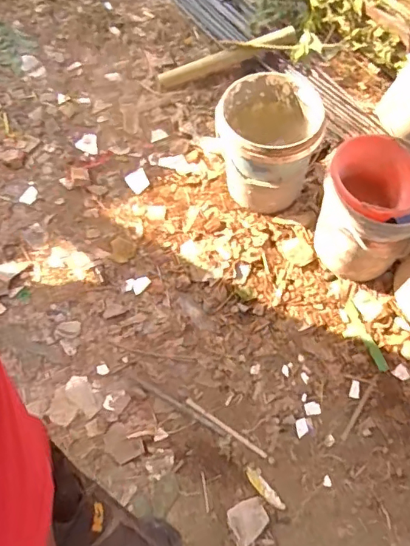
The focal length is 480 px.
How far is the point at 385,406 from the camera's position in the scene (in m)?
1.323

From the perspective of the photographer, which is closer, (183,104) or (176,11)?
(183,104)

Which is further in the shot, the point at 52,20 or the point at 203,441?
the point at 52,20

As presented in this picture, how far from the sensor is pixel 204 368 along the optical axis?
1.402m

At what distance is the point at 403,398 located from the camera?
132.5 centimetres

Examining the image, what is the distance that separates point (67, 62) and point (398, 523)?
1.878m

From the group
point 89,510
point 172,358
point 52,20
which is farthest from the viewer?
point 52,20

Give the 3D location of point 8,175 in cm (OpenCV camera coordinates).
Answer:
(-65.2, -33.3, 167.6)

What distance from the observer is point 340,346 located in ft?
4.576

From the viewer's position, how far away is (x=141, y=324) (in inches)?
57.51

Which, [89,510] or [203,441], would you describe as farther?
[203,441]

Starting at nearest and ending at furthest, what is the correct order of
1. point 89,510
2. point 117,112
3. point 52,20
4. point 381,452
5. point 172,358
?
point 89,510 < point 381,452 < point 172,358 < point 117,112 < point 52,20

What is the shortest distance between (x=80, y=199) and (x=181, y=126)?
0.449 meters

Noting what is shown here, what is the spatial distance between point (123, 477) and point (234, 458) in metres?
0.285

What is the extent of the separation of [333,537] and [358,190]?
883 millimetres

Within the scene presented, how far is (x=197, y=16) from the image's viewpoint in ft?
6.530

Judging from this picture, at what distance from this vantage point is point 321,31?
180.9 centimetres

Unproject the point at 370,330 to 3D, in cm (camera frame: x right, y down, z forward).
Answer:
(48.8, 17.0, 139.9)

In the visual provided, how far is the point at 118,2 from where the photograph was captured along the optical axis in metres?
2.042

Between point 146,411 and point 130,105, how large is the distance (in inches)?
43.04

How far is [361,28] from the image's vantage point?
5.590 feet

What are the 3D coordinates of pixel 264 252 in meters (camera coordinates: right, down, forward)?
(0.192, -0.067, 1.522)

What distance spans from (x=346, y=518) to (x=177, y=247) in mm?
874
